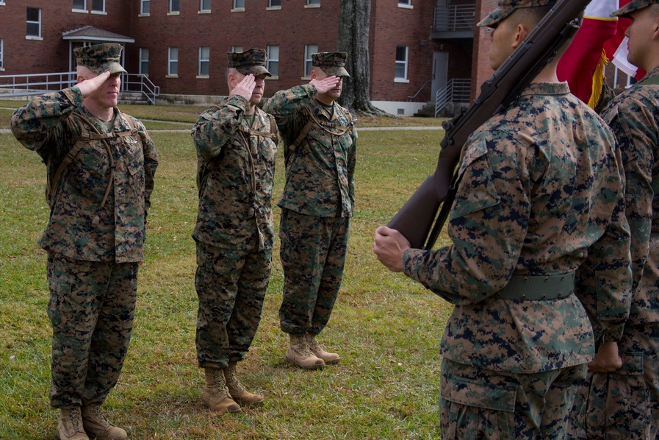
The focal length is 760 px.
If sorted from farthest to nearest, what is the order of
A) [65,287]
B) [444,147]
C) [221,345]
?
[221,345] → [65,287] → [444,147]

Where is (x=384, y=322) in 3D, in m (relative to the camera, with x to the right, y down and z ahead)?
(0.52, 0.96, 7.08)

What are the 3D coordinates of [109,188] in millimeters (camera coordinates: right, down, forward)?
(-1310, -186, 4496)

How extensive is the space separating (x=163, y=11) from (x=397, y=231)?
41.2 metres

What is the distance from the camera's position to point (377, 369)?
5.95m

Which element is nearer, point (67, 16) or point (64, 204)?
point (64, 204)

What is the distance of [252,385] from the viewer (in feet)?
18.4

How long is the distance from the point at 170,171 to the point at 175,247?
5.19 meters

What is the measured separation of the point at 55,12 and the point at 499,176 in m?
41.6

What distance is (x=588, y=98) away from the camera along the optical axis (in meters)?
5.01

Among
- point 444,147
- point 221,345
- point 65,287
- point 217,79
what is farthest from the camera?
point 217,79

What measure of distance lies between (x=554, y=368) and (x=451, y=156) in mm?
892

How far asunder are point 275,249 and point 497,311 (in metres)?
7.03

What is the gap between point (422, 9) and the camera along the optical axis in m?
35.0

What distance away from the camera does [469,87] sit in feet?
118

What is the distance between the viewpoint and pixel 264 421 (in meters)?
4.99

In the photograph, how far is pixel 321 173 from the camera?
5.88m

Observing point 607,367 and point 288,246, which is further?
point 288,246

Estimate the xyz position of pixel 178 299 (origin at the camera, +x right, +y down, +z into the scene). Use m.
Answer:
(-1.51, 0.79, 7.55)

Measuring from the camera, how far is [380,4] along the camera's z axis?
33.4 meters

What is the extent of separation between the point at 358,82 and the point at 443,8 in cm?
1289

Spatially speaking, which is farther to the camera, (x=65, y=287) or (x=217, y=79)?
(x=217, y=79)

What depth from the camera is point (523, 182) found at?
2.70m
